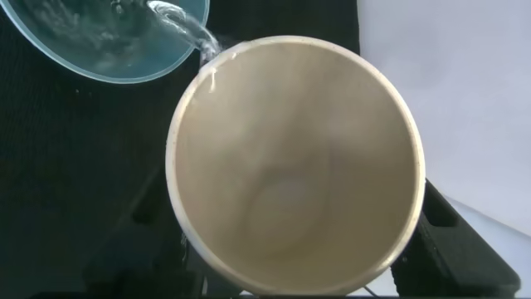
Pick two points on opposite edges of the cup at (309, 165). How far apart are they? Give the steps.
True span ~ 7.2 cm
Endpoints: (166, 165), (424, 165)
Span in pixels = 424 - 166 = 258 px
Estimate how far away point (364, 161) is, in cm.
10.1
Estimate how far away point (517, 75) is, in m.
0.314
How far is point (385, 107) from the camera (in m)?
0.088
